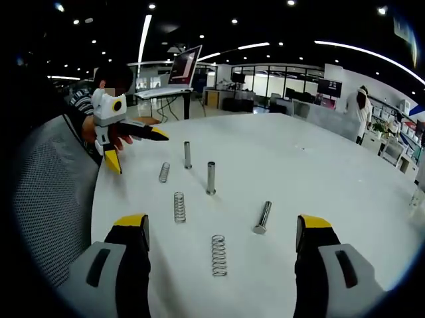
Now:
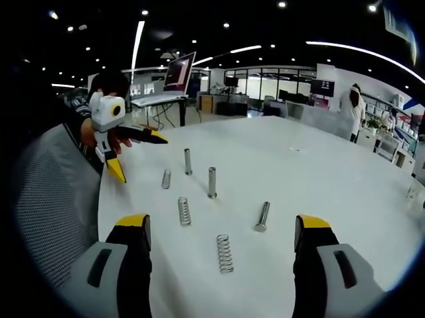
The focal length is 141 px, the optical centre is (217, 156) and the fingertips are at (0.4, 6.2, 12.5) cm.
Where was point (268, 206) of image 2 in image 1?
[269, 206]
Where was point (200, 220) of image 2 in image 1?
[195, 217]
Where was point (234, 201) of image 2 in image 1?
[232, 199]
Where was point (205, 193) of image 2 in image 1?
[203, 189]
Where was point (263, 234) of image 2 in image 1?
[262, 236]
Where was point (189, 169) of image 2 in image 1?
[189, 163]
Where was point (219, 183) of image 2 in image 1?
[218, 180]
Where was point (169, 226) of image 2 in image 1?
[163, 222]
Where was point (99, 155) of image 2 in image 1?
[98, 148]
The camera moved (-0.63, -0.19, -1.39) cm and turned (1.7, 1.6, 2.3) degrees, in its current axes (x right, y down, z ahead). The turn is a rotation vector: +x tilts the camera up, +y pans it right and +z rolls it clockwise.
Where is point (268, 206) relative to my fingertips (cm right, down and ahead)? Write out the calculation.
In image 1: (269, 206)
Lens distortion: small
With the camera's turn undone = (269, 206) rotated by (-1.7, -1.6, -2.3) degrees = (267, 208)
Parallax in y = 208 - 206 = 2 px, too small to triangulate
Estimated depth ≈ 21.8 cm
Right of the camera ≈ 8.6 cm
Down from the camera ≈ 8.5 cm
Offset = (right, down, depth) - fingertips = (8.6, 8.5, 21.8) - (0.4, 6.2, 12.5) = (8.2, 2.3, 9.3) cm
Is that point where the fingertips would close? no
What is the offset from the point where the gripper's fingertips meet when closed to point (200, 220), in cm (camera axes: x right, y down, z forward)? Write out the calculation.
In image 1: (195, 217)
Lens distortion: small
With the camera's turn undone = (195, 217) rotated by (-1.7, -1.6, -2.3) degrees = (193, 223)
Parallax in x = 193 - 200 = -7 px, too small to triangulate
Estimated depth ≈ 19.9 cm
Right of the camera ≈ -2.7 cm
Down from the camera ≈ 9.8 cm
Offset = (right, down, depth) - fingertips = (-2.7, 9.8, 19.9) - (0.4, 6.2, 12.5) = (-3.1, 3.6, 7.4) cm
Is that point where the fingertips would close? no
